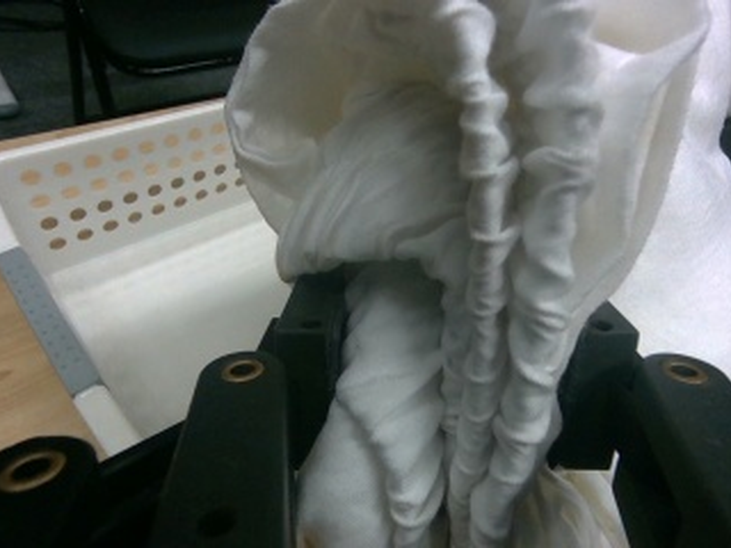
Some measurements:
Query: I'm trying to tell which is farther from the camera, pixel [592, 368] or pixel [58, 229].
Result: Pixel [58, 229]
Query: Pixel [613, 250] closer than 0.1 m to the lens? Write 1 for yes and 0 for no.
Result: 1
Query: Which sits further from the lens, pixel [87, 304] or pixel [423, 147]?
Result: Pixel [87, 304]
